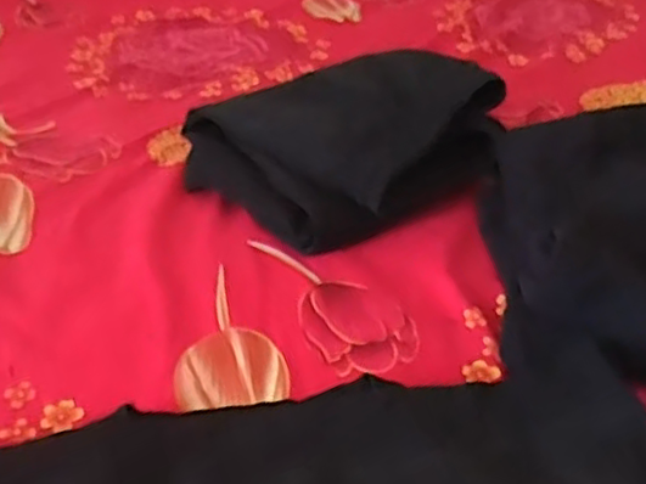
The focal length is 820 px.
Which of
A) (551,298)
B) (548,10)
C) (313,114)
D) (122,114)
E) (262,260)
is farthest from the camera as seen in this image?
(548,10)

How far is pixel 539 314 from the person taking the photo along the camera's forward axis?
0.685 m

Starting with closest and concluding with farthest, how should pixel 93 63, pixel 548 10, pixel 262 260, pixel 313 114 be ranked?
pixel 262 260 → pixel 313 114 → pixel 93 63 → pixel 548 10

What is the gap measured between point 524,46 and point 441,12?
192mm

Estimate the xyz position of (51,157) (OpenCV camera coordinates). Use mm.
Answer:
(-303, -94, 928)

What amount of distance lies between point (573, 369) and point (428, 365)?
4.79 inches

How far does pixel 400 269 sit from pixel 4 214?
0.403 metres

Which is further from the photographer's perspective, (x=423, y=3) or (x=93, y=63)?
(x=423, y=3)

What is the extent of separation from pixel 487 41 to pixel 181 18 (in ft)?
1.617

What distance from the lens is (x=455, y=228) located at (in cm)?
84.3

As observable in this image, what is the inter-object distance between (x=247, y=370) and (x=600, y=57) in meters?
0.861

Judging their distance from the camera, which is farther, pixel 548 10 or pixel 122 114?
pixel 548 10

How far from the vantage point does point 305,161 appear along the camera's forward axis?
0.852 m

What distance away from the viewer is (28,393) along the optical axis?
0.654 meters

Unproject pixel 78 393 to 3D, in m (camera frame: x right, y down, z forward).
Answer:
(-0.193, 0.120, 0.657)

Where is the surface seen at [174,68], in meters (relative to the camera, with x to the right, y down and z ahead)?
(-0.212, -0.248, 1.182)

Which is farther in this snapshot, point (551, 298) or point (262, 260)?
point (262, 260)

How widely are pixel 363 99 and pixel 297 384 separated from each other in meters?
0.359

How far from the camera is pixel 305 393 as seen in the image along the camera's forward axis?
66.4cm

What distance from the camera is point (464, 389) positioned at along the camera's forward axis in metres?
0.656

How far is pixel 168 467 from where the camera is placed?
56.6 centimetres

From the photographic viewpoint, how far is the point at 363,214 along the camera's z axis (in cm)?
80.8

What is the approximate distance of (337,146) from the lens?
2.794 ft
